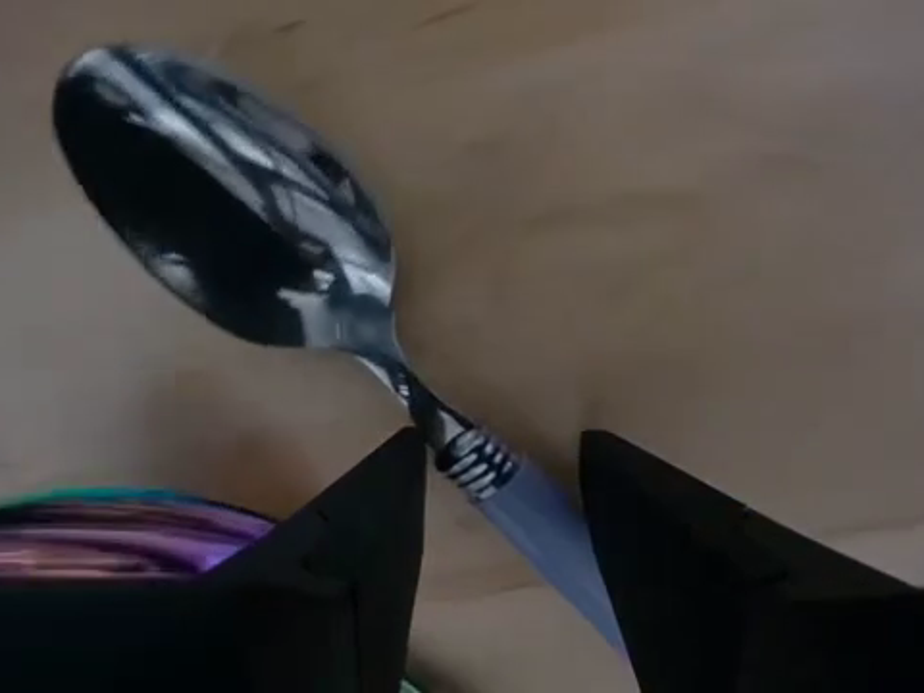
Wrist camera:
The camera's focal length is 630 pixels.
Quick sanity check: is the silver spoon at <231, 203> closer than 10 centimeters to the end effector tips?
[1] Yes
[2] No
1
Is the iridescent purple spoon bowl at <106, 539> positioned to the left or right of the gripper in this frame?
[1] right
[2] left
2
